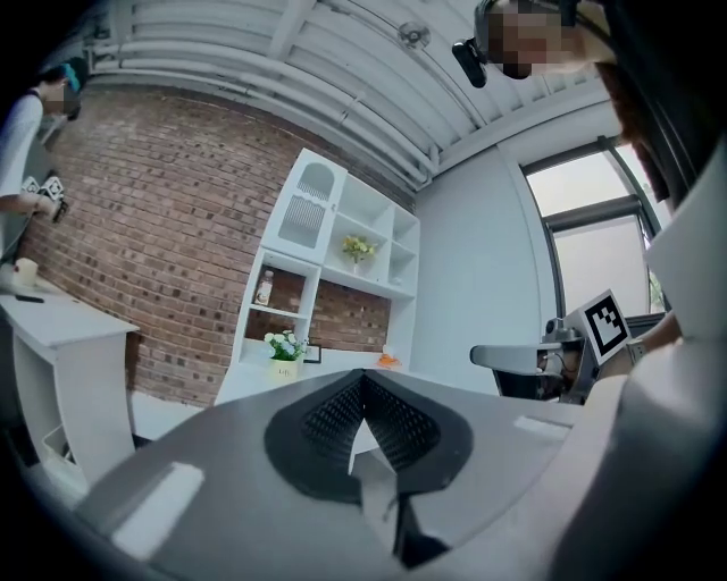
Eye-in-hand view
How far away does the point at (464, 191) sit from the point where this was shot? The point at (464, 191) sits 1.435 metres from the camera.
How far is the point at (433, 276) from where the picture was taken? Along the camera's viewing axis, the point at (433, 276) is 1.524 metres out.
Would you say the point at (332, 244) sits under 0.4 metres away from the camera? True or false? False.
